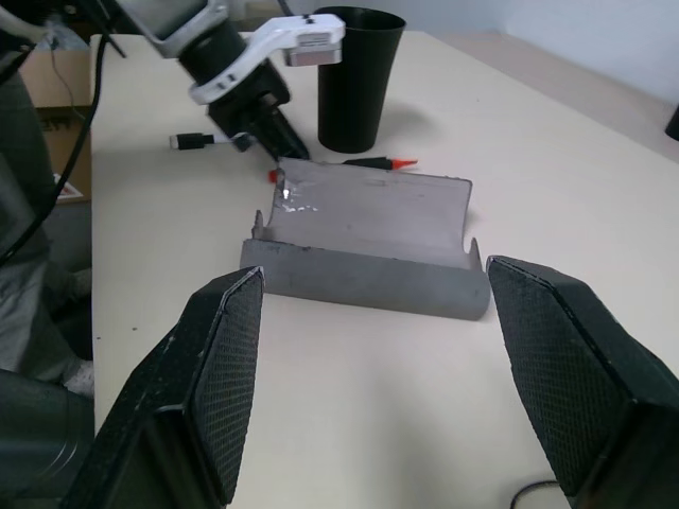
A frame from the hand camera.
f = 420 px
more distant: the point at [39, 468] or the point at [199, 365] - the point at [39, 468]
the point at [503, 284] depth from viewpoint - 96 millimeters
distant one of the point at [192, 367], the point at [149, 330] - the point at [149, 330]
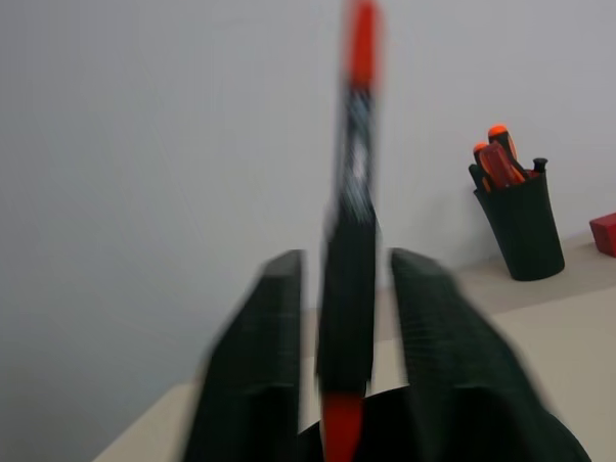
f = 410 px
more distant: the point at [135, 227] or the point at [330, 305] - the point at [135, 227]
the point at [54, 294] depth from viewpoint - 857 millimeters
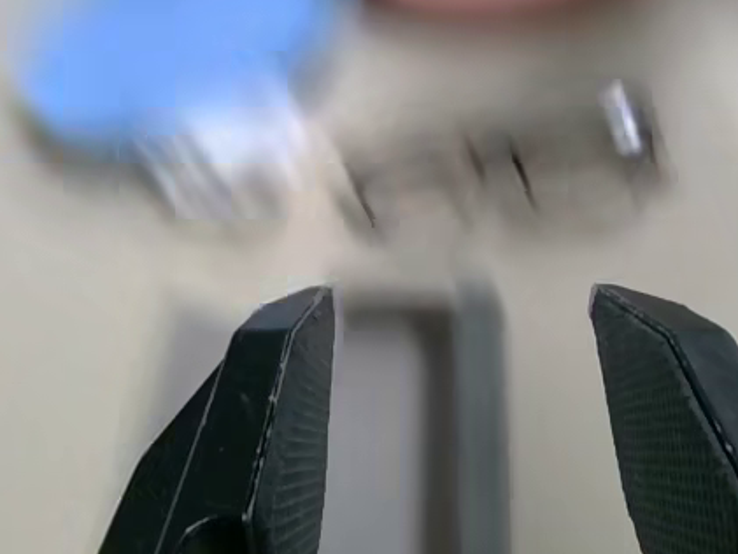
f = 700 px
more distant: the point at [614, 106] or the point at [430, 412] - the point at [614, 106]
the point at [496, 418] depth from viewpoint - 223 millimeters
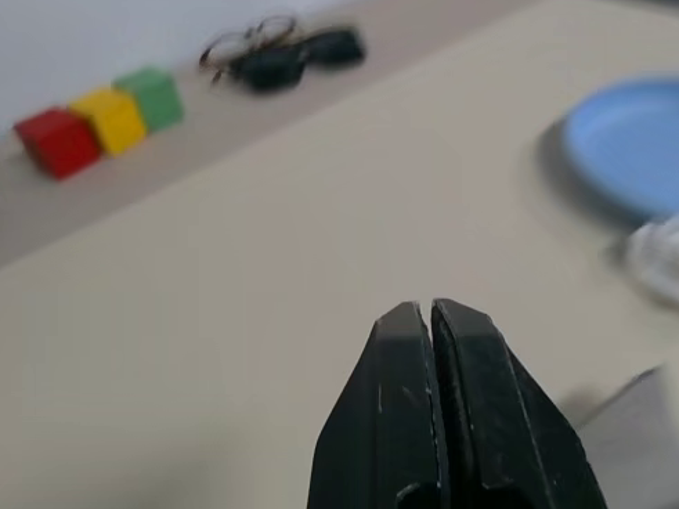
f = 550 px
more distant: the point at [278, 89] or the point at [541, 150] - the point at [278, 89]
the point at [638, 210] depth from viewpoint - 332 millimeters
